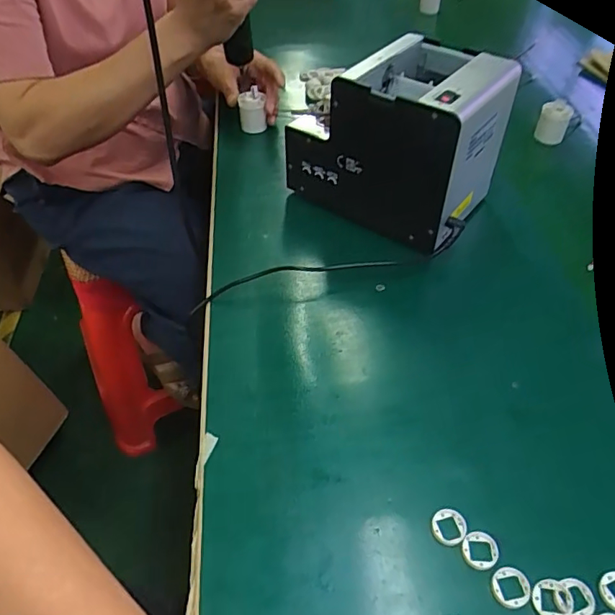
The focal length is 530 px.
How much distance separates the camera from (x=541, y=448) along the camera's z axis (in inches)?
15.31

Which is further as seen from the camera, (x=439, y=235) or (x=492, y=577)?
(x=439, y=235)

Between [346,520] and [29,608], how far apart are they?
185 mm

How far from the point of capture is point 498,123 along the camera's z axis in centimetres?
49.9

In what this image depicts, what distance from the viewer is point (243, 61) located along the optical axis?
2.049 ft

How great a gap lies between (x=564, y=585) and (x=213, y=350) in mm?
294

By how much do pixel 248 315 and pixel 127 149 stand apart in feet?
1.404

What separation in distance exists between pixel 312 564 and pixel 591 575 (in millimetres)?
169

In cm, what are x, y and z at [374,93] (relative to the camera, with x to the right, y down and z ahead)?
(5.7, -18.3, 45.6)

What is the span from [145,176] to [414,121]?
476 mm

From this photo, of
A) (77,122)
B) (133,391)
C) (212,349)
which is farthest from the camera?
(133,391)

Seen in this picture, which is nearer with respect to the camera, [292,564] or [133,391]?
[292,564]

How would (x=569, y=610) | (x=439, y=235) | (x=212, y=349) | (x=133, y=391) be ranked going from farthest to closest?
1. (x=133, y=391)
2. (x=439, y=235)
3. (x=212, y=349)
4. (x=569, y=610)

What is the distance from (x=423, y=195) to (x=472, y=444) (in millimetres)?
228

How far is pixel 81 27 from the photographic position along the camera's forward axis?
0.643m

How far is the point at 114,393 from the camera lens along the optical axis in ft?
3.468

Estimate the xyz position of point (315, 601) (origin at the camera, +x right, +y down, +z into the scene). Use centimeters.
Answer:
(0.5, 17.4, 31.4)

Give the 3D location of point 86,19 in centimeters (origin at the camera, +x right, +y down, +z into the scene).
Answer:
(-26.8, -34.8, 64.2)

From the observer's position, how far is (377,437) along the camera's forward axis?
0.389 m

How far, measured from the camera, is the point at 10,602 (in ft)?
0.911

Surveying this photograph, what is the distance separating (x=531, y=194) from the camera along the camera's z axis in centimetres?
64.1

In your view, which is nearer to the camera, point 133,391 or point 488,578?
point 488,578

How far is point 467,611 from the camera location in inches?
12.24
